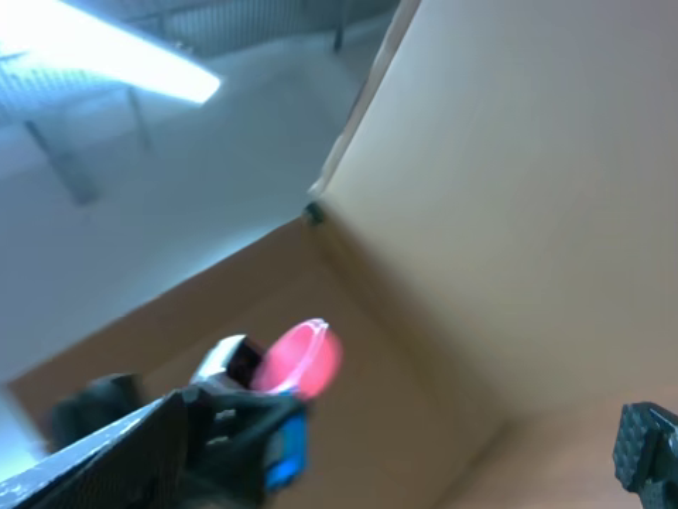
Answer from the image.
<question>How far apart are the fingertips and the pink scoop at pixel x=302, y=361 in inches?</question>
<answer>Looks like 11.6in.</answer>
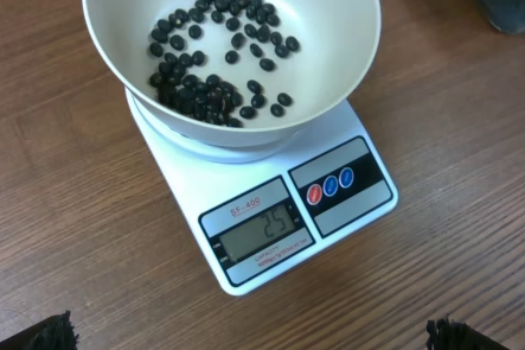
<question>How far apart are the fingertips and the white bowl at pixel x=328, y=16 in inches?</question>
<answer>Looks like 9.5in.</answer>
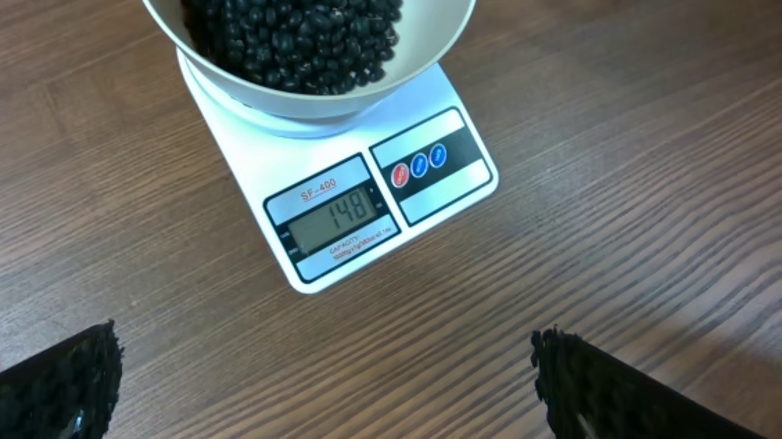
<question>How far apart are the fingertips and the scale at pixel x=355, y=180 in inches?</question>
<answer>Looks like 7.3in.</answer>
